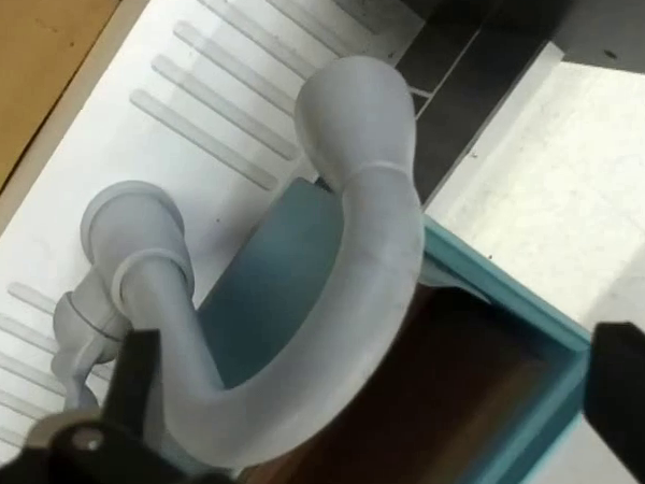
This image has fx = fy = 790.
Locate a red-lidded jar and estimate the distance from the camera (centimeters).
This image doesn't seem to have a red-lidded jar in it.
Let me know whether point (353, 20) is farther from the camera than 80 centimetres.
no
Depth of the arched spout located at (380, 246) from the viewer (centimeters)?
Along the camera's viewing axis, the arched spout located at (380, 246) is 21.4 centimetres out.
